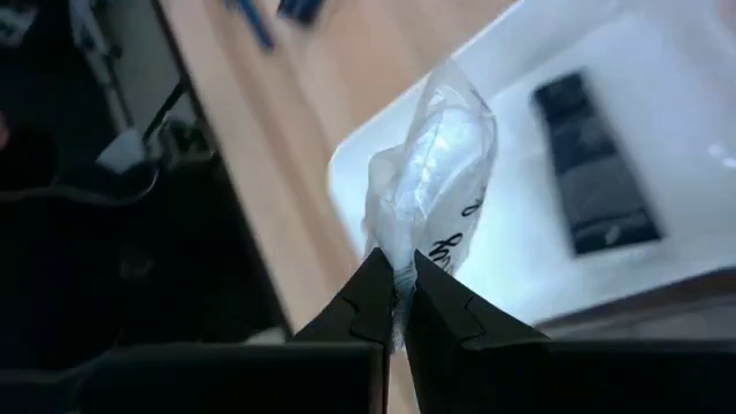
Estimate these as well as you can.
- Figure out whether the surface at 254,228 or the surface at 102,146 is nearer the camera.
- The surface at 254,228
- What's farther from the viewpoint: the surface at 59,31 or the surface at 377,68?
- The surface at 59,31
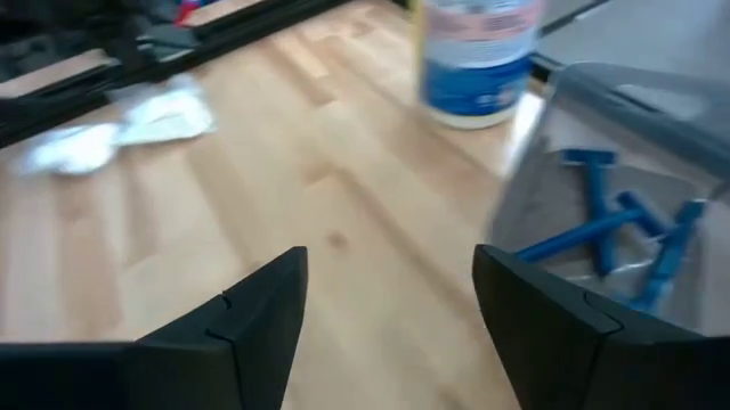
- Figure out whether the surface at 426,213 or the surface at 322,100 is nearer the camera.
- The surface at 426,213
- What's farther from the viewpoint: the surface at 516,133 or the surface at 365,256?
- The surface at 516,133
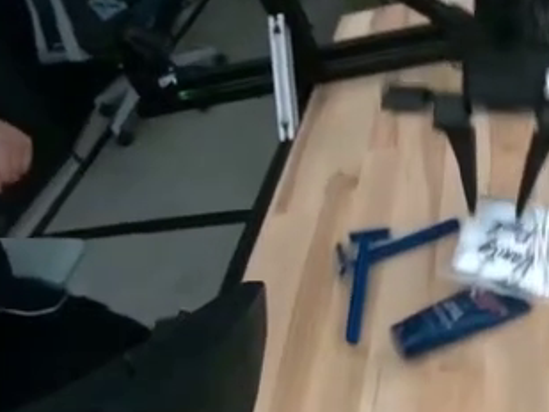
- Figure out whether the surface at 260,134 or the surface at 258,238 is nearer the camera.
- The surface at 258,238
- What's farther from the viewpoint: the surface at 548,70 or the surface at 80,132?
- The surface at 80,132
